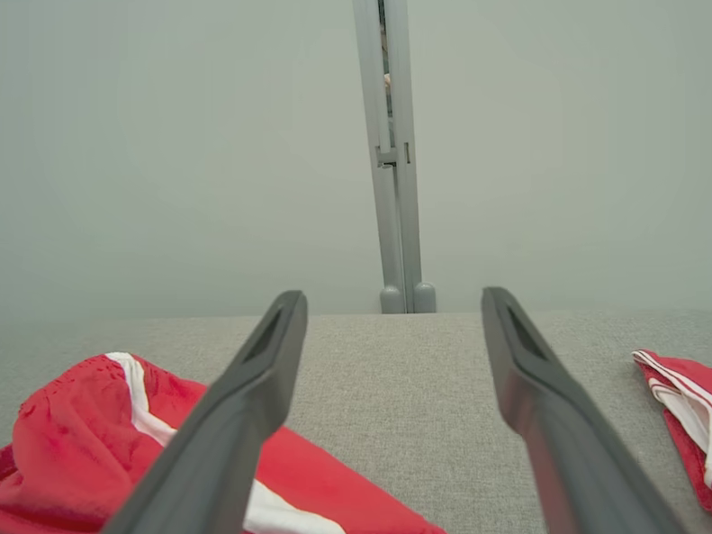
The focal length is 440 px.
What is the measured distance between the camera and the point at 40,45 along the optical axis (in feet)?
2.31

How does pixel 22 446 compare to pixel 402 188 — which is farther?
pixel 402 188

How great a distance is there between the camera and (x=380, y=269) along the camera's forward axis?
79.6 centimetres

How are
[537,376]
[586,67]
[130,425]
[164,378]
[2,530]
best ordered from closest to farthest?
[537,376], [2,530], [130,425], [164,378], [586,67]

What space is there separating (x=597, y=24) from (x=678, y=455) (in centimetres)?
58.6

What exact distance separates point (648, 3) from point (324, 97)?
0.48 metres

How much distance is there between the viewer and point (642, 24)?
0.59 m

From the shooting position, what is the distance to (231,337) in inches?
18.86

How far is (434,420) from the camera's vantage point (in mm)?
321

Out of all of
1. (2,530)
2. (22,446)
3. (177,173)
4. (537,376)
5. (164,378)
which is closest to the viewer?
(537,376)

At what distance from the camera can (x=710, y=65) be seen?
0.60 meters

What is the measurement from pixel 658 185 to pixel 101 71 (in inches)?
35.53

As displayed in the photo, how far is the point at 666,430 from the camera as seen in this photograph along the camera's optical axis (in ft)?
0.94

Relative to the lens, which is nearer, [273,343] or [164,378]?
[273,343]

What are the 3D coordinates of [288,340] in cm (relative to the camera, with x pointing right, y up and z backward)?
(-1.4, -1.6, -9.6)

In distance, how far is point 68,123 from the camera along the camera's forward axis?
75.1 cm

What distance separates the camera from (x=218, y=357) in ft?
1.44

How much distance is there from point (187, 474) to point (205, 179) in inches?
29.79

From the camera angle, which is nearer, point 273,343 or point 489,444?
point 273,343

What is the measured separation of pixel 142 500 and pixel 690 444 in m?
0.32

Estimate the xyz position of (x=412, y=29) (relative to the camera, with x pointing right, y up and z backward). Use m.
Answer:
(0.084, 0.347, -0.639)

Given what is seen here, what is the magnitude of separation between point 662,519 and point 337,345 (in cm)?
38.5

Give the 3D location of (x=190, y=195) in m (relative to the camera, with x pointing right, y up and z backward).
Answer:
(-0.284, 0.123, -0.779)
